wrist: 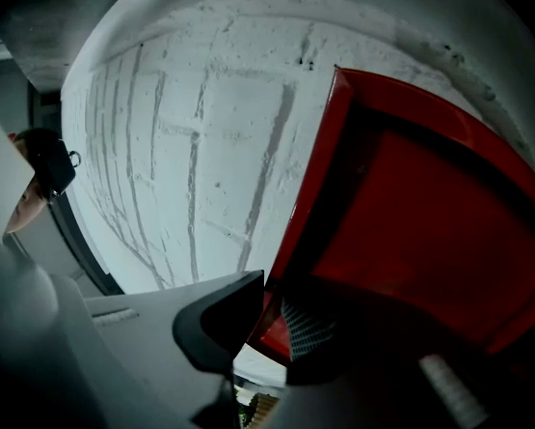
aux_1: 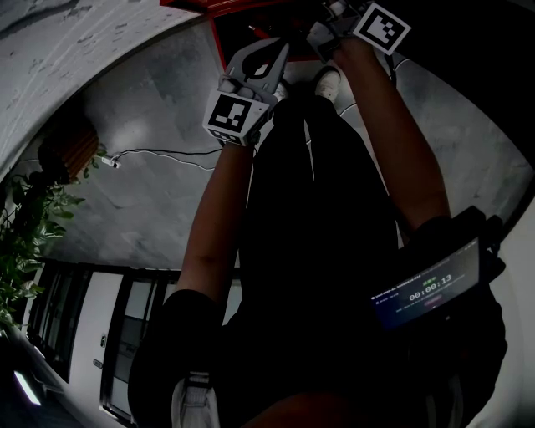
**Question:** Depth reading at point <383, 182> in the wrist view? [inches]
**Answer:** approx. 3.5 inches

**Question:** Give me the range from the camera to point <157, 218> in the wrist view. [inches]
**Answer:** approx. 7.9 inches

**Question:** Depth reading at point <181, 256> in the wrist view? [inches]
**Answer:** approx. 8.4 inches

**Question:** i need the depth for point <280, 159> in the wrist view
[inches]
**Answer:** approx. 4.0 inches

